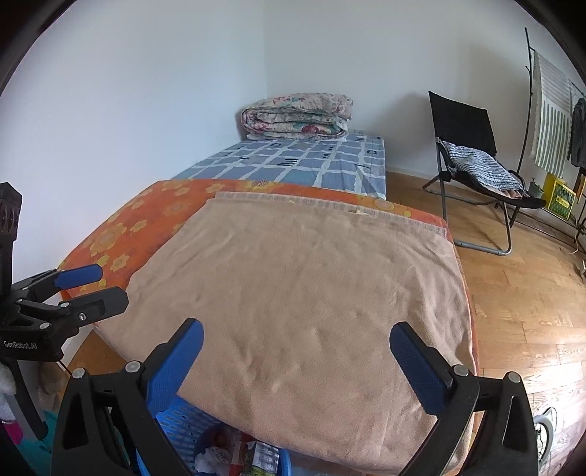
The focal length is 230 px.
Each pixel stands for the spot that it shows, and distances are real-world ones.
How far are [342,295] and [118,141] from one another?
3.348 ft

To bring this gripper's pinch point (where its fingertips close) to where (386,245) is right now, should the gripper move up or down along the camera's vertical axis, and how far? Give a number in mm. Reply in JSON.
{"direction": "up", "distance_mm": 55}

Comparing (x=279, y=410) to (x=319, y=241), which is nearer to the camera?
(x=279, y=410)

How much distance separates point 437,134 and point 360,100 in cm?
69.6

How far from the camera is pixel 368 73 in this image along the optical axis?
4.151 ft

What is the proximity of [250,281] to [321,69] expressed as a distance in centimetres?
184.3

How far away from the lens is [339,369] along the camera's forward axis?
0.889 feet

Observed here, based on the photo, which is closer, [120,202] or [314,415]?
[314,415]

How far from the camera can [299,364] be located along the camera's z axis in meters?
0.279

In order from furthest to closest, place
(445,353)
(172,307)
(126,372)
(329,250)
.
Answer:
1. (329,250)
2. (172,307)
3. (445,353)
4. (126,372)

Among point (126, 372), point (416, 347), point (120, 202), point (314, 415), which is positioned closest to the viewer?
point (126, 372)

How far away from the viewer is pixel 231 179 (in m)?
0.786

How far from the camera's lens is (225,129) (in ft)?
4.222

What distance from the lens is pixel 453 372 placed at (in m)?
0.062

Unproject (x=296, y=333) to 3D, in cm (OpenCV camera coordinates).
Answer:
(0.3, 11.4, 31.4)

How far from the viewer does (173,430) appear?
0.283 metres

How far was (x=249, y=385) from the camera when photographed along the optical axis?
25.8 centimetres

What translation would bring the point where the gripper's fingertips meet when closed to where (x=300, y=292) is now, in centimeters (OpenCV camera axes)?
(0.8, 2.7, 24.0)

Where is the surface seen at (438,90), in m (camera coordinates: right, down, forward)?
(1.112, -1.272, 1.122)

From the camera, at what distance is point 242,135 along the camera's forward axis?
146.7 cm

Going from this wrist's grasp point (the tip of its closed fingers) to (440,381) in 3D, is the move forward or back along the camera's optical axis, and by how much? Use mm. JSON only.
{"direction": "back", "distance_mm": 70}

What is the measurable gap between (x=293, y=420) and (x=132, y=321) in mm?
323

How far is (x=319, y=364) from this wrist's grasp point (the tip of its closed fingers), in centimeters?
18.9

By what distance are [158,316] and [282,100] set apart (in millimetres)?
1432

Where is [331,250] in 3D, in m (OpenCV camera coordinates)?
(0.074, -0.008, 0.445)

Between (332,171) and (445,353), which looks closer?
(445,353)

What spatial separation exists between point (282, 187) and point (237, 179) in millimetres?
198
